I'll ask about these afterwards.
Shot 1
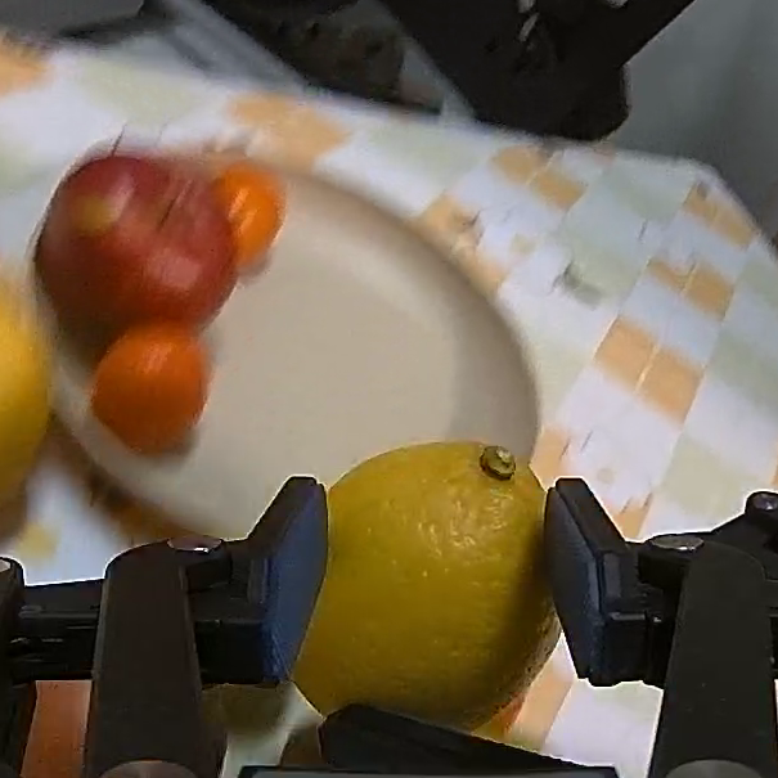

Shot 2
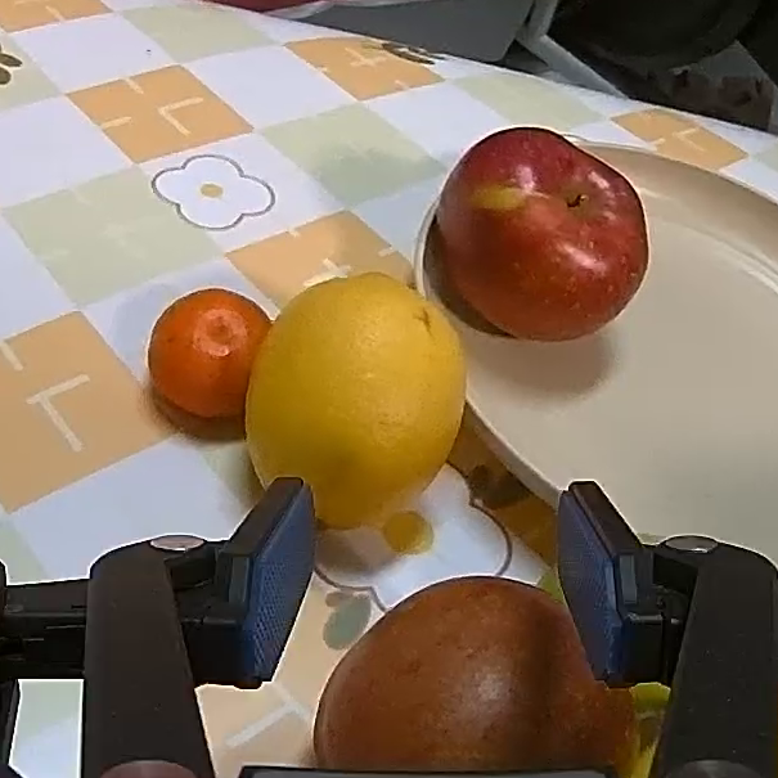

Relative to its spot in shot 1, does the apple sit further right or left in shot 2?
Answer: right
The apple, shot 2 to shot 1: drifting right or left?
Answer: left
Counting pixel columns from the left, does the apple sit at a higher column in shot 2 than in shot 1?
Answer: yes
